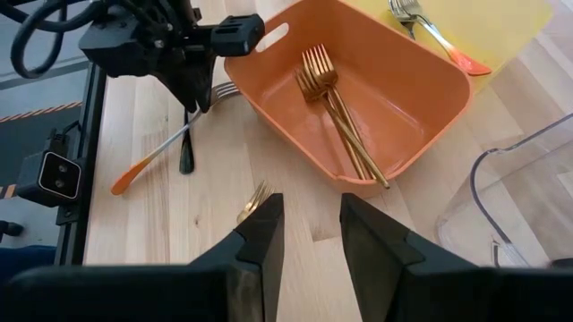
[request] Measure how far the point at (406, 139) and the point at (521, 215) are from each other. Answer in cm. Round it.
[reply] 12 cm.
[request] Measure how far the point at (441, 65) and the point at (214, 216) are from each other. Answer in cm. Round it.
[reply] 26 cm.
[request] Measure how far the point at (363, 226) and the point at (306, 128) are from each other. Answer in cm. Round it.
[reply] 25 cm.
